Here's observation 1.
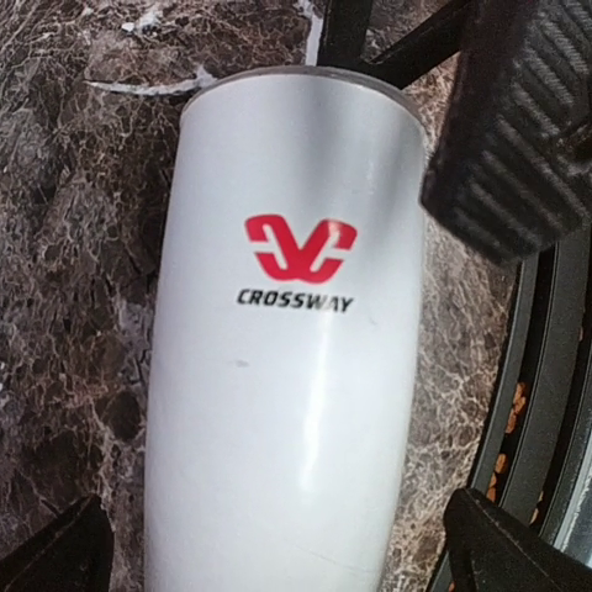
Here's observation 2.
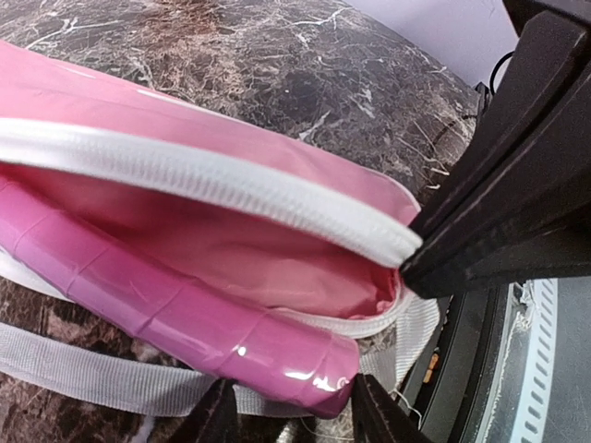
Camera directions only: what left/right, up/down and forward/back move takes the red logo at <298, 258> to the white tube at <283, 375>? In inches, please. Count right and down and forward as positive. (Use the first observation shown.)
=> [-0.1, 0.8, 0.0]
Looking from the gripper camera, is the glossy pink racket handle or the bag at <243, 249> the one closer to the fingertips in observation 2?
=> glossy pink racket handle
